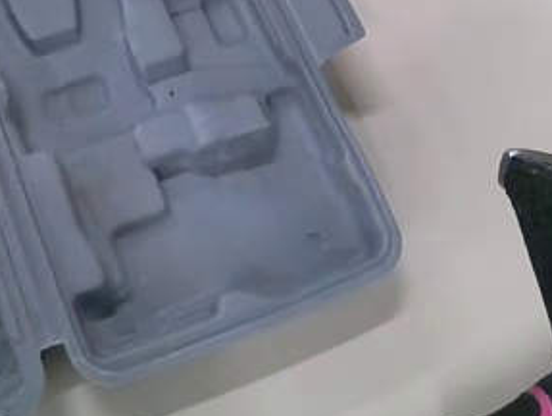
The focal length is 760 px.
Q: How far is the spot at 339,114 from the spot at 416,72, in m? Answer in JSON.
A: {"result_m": 0.052}
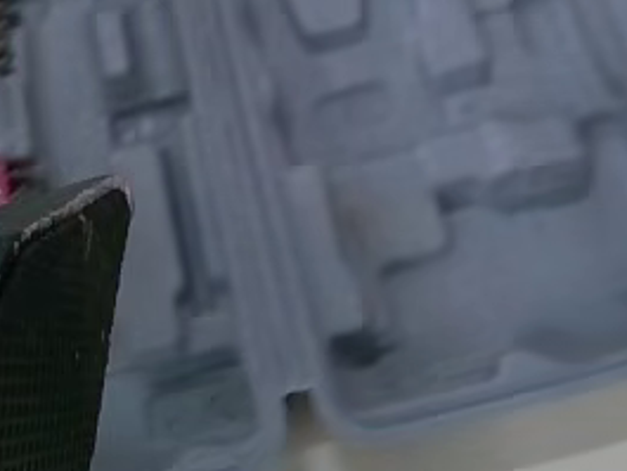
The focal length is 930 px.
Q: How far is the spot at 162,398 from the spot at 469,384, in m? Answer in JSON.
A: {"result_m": 0.086}
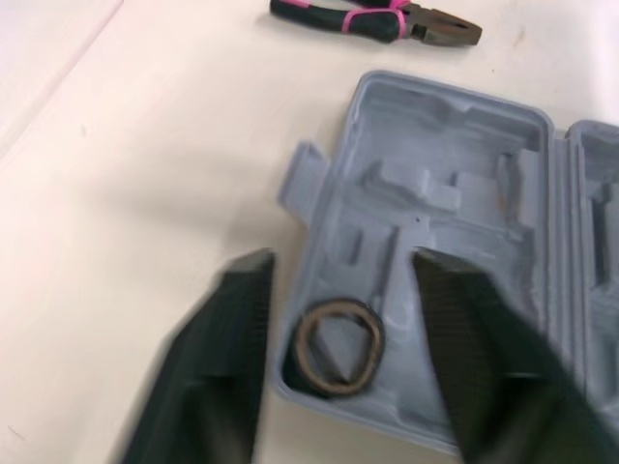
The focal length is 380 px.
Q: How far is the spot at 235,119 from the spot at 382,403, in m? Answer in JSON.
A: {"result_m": 0.179}
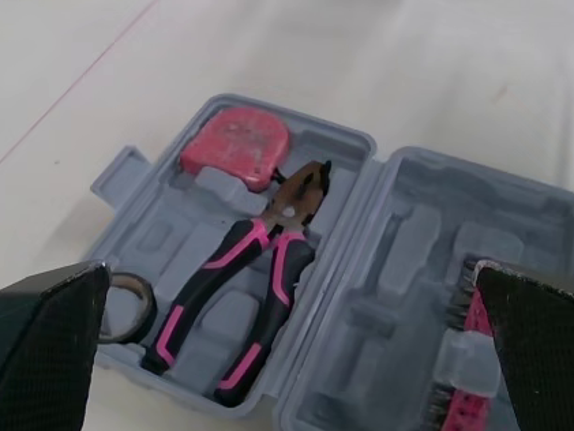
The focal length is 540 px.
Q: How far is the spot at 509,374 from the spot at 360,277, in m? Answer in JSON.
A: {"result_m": 0.198}
